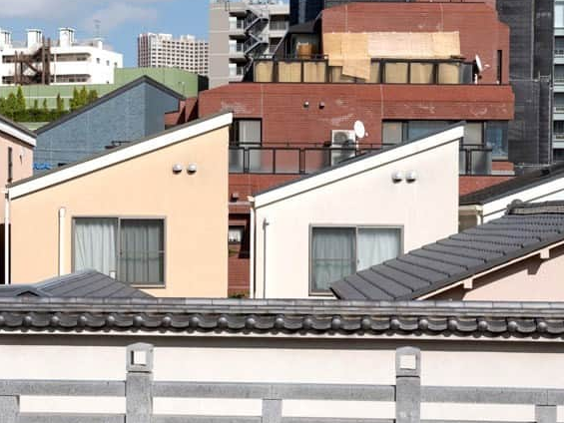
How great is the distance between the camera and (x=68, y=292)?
426 inches

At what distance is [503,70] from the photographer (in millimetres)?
37915

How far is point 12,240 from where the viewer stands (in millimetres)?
17471

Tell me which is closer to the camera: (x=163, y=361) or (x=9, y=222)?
(x=163, y=361)

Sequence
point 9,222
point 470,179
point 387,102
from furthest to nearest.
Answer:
point 387,102 → point 470,179 → point 9,222

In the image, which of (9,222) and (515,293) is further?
(9,222)

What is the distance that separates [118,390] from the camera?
258 inches

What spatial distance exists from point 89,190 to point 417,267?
720cm

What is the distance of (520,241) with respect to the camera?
11.6 m

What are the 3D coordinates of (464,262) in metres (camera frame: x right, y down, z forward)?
(2.08, 0.58, 11.58)

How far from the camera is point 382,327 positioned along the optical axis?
8.15 meters

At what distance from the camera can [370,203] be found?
18.3 meters

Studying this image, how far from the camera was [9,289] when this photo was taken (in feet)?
34.0

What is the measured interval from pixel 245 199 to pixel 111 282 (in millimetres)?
12019

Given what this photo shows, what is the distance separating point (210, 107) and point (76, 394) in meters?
23.8

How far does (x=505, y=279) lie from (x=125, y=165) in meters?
8.58

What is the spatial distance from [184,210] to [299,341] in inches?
390

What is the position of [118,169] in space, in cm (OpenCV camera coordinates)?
(-293, -76, 1768)

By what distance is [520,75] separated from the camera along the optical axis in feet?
159

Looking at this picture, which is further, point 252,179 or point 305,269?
point 252,179

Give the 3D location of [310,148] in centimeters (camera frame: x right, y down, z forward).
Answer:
(71, -157, 2472)

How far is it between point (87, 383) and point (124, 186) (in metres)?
11.5

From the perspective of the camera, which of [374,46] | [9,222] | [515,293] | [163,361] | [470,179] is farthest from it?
[374,46]
